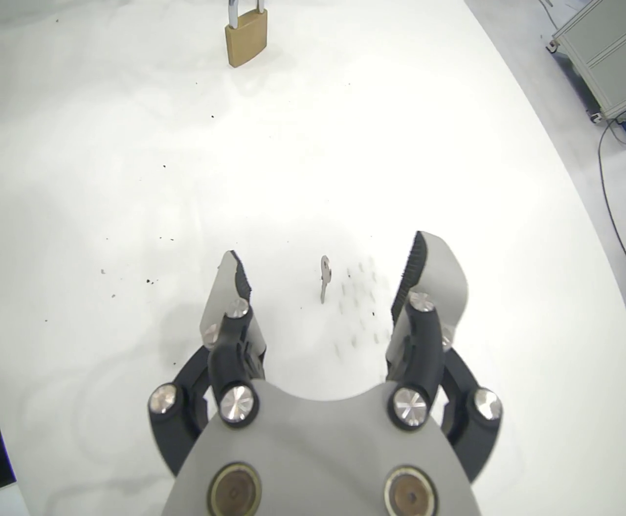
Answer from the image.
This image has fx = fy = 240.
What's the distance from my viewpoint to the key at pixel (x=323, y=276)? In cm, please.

17.5

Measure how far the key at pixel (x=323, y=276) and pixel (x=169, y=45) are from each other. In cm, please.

25.5

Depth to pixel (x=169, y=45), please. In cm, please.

20.1

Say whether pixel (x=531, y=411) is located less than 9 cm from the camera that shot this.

No

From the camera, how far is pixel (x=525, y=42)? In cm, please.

188.8

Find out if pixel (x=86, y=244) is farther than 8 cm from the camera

Yes

